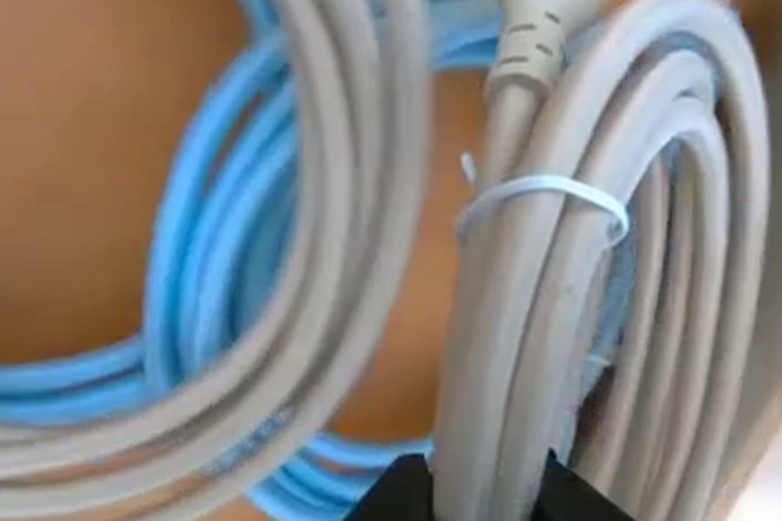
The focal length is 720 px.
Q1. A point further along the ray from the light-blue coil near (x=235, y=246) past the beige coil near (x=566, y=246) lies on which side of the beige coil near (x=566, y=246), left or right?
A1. right

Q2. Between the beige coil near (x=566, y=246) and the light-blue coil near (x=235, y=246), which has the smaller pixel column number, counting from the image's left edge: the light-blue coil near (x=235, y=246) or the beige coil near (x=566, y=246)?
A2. the light-blue coil

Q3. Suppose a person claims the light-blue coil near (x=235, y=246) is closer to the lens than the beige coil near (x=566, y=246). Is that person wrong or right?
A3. wrong

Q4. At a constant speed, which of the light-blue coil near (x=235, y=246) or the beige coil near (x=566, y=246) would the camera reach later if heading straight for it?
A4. the light-blue coil

